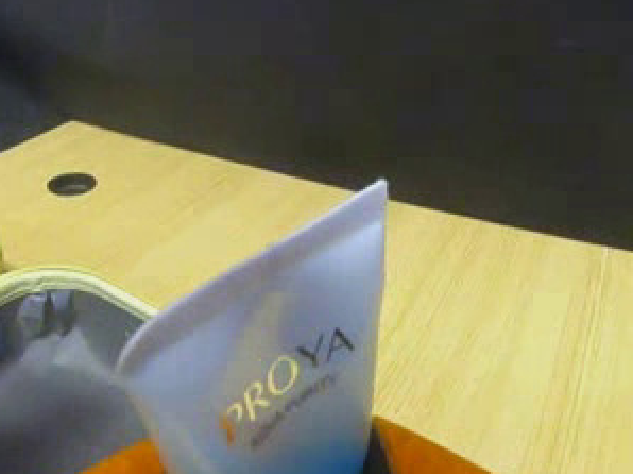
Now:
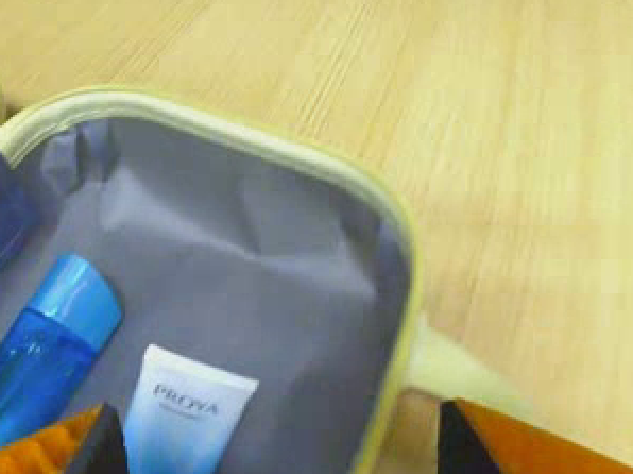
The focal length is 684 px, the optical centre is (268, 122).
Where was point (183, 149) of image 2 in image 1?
[121, 322]
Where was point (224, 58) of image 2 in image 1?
[184, 267]
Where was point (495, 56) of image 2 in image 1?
[406, 286]
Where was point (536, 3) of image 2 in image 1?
[460, 244]
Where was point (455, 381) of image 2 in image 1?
out of view
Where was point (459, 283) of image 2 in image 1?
hidden
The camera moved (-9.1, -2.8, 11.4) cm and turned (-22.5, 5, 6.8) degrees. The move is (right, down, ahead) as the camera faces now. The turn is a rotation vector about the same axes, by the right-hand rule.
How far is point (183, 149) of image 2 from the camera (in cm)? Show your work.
Match in image 1: (121, 322)
Lens distortion: too large to triangulate
Estimated depth ≈ 33.9 cm
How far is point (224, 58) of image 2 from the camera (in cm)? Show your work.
Match in image 1: (184, 267)
Lens distortion: too large to triangulate
Estimated depth ≈ 47.7 cm
